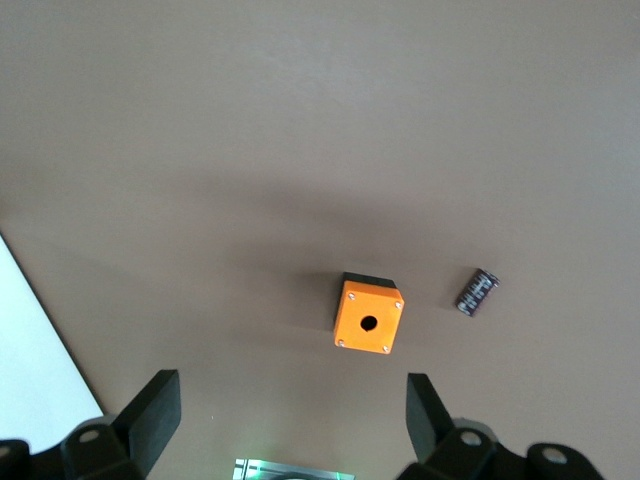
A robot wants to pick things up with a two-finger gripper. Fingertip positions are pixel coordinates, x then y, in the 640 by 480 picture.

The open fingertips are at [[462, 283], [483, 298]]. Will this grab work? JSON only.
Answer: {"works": true}

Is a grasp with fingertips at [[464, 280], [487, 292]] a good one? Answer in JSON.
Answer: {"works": true}

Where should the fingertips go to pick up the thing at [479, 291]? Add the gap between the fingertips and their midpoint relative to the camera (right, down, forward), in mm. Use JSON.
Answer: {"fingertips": [[447, 291], [498, 289]], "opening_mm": 70, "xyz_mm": [206, 68, 529]}

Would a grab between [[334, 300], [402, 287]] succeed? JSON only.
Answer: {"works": true}

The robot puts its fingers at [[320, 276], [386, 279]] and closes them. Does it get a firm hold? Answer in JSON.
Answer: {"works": false, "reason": "slips"}

